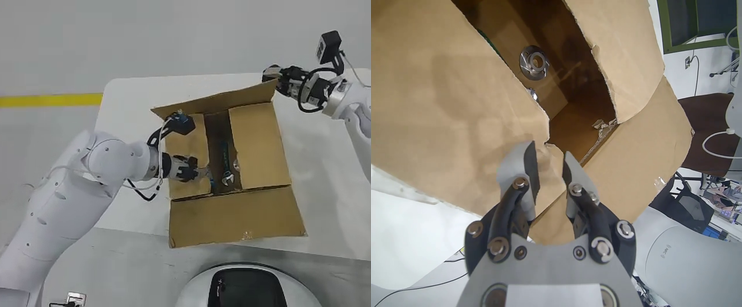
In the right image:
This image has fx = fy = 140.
distance from the round metal flange seen at (533,62) to pixel (626,254) is roughly 30.1 centimeters
The range from the camera to pixel (693,260) is 29.4 centimeters.
For pixel (496,98) versus the round metal flange seen at (533,62), the deeper object is the round metal flange seen at (533,62).
Looking at pixel (587,189) and pixel (663,107), what sits nearer the lens is pixel (587,189).
Pixel (626,254) lies at roughly 6.3 centimeters from the camera.
Taking depth into account, pixel (663,107) and pixel (490,147) are 24.4 centimeters apart.
Between pixel (490,147) and pixel (534,21), the one lying at greater depth is pixel (534,21).
